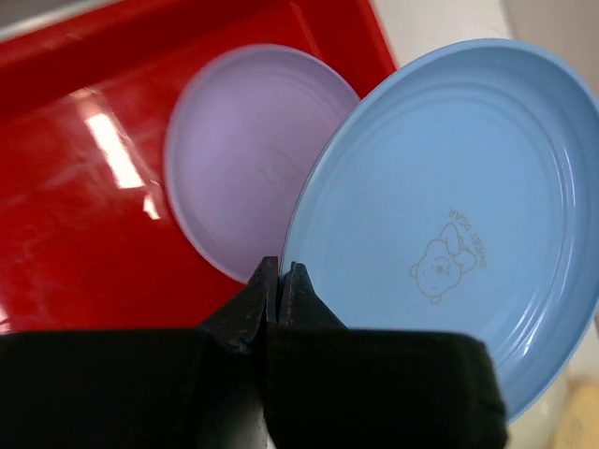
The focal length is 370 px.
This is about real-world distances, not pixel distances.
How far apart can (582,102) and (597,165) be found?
4.2cm

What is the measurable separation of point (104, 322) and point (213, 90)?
204 mm

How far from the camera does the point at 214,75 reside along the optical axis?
0.898 ft

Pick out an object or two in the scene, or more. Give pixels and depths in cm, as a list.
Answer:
- bin (75, 243): 28.4 cm
- purple plate (247, 150): 30.9 cm
- blue plate (449, 214): 17.8 cm

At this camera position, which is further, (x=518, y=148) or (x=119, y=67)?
(x=119, y=67)

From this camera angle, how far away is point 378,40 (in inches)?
12.12

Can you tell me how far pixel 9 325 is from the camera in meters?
0.27

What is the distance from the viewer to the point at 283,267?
0.427ft

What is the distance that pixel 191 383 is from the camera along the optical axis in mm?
37

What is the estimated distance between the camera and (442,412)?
3.0cm

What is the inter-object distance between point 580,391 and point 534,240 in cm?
58.6

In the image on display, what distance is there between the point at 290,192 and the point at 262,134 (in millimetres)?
56

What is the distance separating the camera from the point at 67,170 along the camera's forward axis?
27.9cm

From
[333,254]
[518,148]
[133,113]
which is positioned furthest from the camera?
[133,113]

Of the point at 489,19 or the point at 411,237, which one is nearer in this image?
the point at 411,237

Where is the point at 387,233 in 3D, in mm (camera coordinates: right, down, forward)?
(39, 2, 165)

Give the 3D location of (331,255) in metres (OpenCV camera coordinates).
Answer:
(0.013, 0.012, 0.154)

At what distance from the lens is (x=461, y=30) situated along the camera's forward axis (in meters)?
0.45
